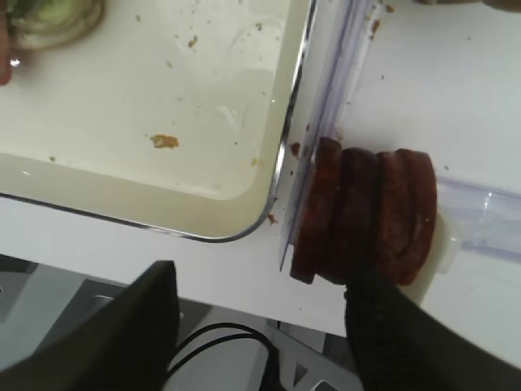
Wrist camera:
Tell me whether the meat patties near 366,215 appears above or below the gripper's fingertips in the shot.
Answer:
above
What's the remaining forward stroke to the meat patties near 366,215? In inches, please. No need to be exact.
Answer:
1
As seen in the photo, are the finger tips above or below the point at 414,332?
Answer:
above
